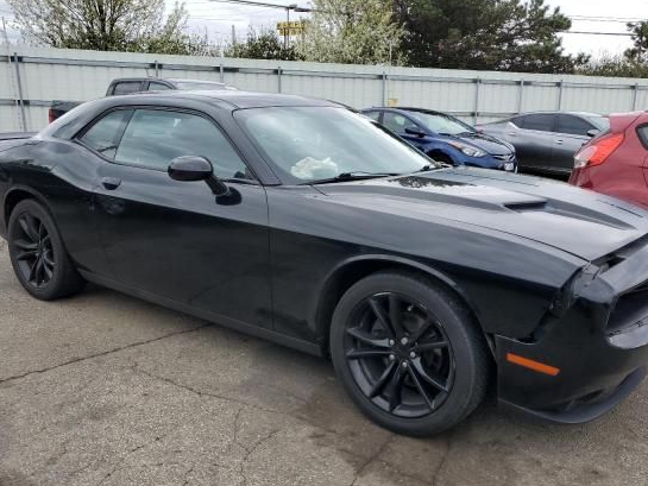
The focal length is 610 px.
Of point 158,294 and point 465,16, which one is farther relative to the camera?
point 465,16

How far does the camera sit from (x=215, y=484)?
7.85 feet

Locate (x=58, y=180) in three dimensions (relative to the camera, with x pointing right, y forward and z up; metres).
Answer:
(-1.76, 4.10, 0.42)

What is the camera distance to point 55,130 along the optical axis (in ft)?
14.5

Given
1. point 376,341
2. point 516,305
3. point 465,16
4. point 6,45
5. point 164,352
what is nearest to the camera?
point 516,305

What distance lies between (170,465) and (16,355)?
1.60 meters

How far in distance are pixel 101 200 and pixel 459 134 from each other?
801 centimetres

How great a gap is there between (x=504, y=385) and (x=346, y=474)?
2.40 ft

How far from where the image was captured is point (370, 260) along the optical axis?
2695 mm

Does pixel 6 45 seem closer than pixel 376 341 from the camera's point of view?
No

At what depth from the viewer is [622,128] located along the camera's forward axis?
508 cm

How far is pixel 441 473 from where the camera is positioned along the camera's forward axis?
2.47 metres

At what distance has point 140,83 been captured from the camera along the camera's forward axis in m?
10.9

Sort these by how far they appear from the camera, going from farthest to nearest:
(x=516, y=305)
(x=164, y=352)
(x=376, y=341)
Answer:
(x=164, y=352)
(x=376, y=341)
(x=516, y=305)

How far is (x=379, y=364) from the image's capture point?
284 centimetres

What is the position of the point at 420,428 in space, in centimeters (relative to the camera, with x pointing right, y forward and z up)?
(42, 264, -81)

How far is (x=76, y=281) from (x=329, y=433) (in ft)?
8.14

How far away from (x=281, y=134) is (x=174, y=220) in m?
0.76

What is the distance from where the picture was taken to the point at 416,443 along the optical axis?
8.78 feet

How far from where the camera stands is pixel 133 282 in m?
3.82

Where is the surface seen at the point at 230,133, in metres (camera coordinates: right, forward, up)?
(-0.51, 3.32, 0.59)

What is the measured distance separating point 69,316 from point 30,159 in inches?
45.2

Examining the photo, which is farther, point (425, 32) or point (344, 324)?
point (425, 32)
